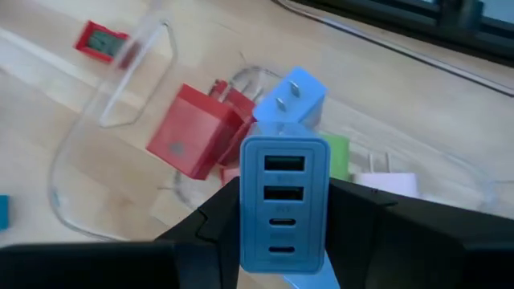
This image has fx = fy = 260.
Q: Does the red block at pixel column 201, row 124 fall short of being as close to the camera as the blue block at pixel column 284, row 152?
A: yes
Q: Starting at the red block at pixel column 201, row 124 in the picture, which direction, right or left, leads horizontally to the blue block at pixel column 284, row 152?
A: right
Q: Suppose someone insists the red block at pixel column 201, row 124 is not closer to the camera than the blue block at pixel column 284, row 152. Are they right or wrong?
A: right
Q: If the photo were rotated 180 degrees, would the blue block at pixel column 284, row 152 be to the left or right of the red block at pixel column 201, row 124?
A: left
